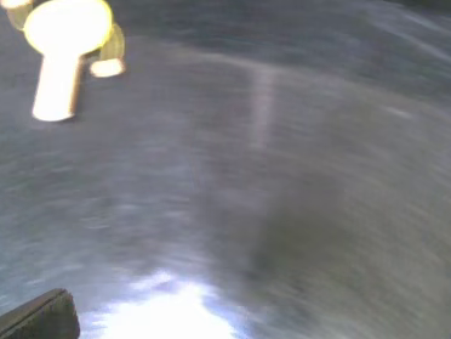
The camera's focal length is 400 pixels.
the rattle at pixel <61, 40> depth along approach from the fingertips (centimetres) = 24.6
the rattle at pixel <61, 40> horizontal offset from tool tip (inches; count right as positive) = -6.5
